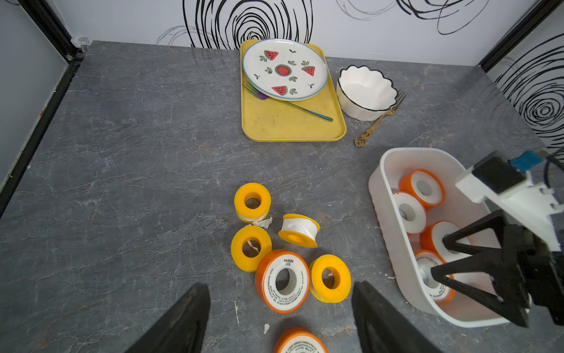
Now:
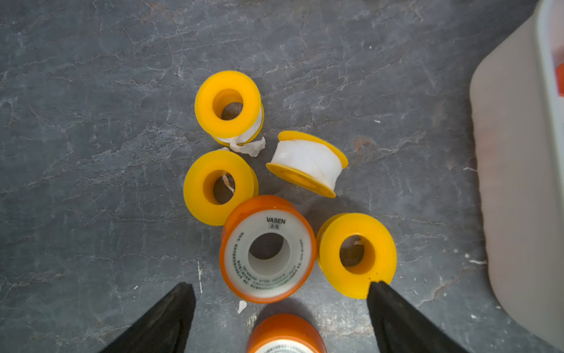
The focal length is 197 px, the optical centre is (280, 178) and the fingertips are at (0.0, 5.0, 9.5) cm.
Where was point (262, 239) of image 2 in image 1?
[281, 274]
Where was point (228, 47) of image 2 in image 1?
[245, 168]
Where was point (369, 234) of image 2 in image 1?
[335, 265]
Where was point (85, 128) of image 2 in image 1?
[152, 217]
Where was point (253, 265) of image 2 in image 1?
[278, 289]
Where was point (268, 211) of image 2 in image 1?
[284, 255]
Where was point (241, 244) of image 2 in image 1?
[271, 275]
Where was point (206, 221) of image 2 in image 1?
[244, 268]
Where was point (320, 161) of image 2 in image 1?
[308, 227]
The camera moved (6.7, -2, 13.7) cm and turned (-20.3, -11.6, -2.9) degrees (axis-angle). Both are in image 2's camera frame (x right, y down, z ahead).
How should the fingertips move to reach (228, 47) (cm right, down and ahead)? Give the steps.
In image 1: (245, 168)
Lens distortion: small
With the camera's turn undone = (245, 168) rotated by (20.3, 11.6, 2.9) degrees = (287, 93)
Parallax in x = 287 - 228 = 59 px
Pixels from centre = 287 - 280 = 7 px
Depth = (focal length * move right - pixels from centre * move ahead) / parallax = (197 * 6.7 - 7 * 13.7) / 59 = (1319.9 - 95.9) / 59 = 1224 / 59 = 20.7 cm
Right of the camera ≈ -5.5 cm
Down from the camera ≈ -12.9 cm
Offset = (right, down, depth) - fingertips = (-5.5, -12.9, 20.7) - (0.0, 5.0, 9.5) = (-5.5, -17.9, 11.2) cm
Would the fingertips close on that exact spot? no
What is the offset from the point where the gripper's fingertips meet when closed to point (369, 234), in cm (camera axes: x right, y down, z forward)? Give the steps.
In image 1: (335, 265)
Lens distortion: small, but non-square pixels can throw off triangulation
Depth ≈ 15.1 cm
Right of the camera ≈ 6.8 cm
Down from the camera ≈ 4.0 cm
Offset = (right, down, depth) - fingertips = (6.8, 4.0, 15.1) - (0.0, 5.0, 9.5) = (6.8, -1.0, 5.6) cm
Would the fingertips close on that exact spot? no
